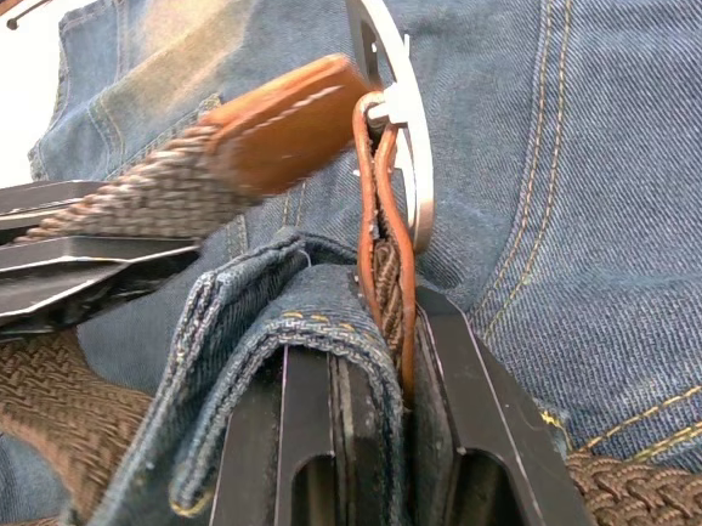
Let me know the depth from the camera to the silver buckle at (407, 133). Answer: I'd say 84 millimeters.
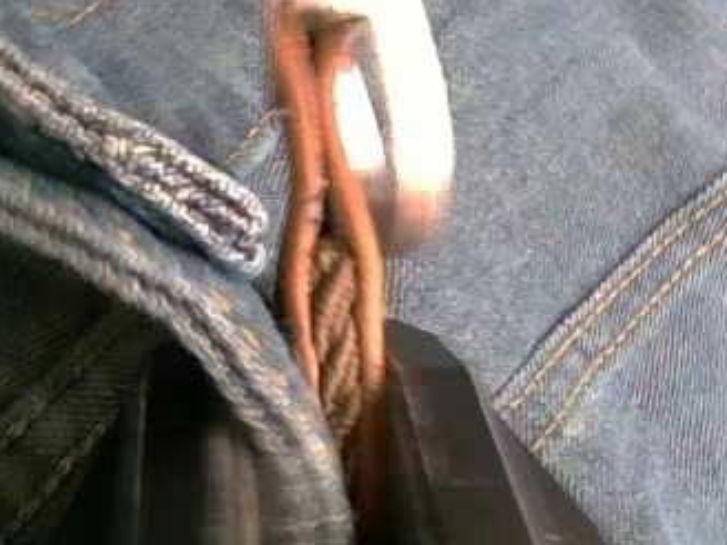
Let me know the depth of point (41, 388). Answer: I'd say 93 millimeters.
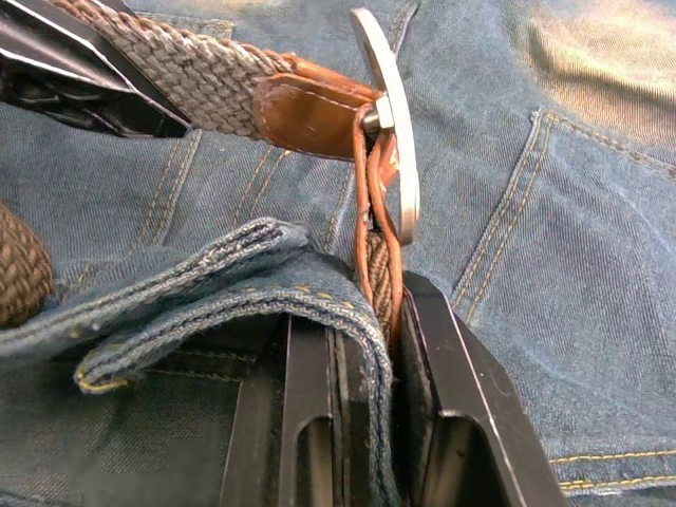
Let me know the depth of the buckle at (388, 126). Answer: I'd say 83 millimeters.
